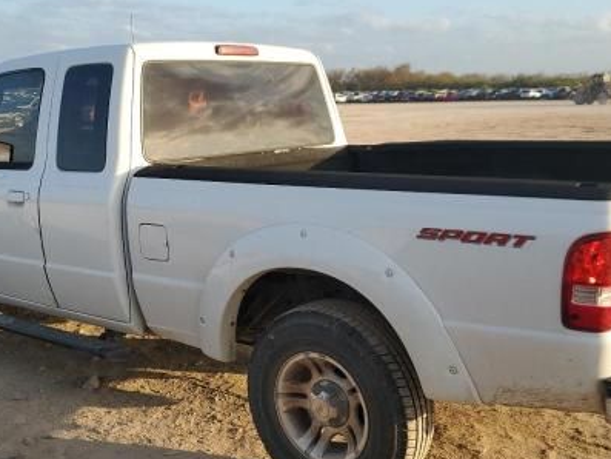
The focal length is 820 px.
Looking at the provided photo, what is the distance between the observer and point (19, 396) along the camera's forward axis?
498 cm

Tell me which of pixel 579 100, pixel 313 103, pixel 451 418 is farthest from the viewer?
pixel 579 100

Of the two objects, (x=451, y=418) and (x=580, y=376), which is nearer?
(x=580, y=376)

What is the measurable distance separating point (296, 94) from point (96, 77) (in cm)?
142

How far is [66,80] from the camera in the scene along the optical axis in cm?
470

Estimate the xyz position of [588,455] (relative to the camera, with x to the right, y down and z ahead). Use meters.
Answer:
(1.39, 1.11, 4.06)

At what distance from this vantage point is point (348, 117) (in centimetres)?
5000

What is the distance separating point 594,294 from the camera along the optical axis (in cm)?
289

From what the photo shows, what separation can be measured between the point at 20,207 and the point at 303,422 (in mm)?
2209

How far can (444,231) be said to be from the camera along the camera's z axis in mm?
3131

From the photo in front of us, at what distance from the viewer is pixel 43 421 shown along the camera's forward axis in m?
4.61

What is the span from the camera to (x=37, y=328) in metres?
4.93

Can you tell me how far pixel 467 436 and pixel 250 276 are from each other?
4.87 feet

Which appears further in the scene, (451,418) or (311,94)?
(311,94)

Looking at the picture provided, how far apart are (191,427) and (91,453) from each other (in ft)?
1.84

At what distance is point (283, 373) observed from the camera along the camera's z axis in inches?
146

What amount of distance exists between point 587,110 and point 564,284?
166 feet

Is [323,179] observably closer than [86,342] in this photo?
Yes

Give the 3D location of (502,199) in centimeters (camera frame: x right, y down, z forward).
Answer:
(72, -11, 302)

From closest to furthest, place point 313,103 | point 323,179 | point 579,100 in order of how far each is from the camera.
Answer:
point 323,179 → point 313,103 → point 579,100

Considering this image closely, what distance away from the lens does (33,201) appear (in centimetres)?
472

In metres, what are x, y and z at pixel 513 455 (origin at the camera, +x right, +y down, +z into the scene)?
(1.03, 1.12, 4.09)

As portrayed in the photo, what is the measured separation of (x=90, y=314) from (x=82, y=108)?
1.17m
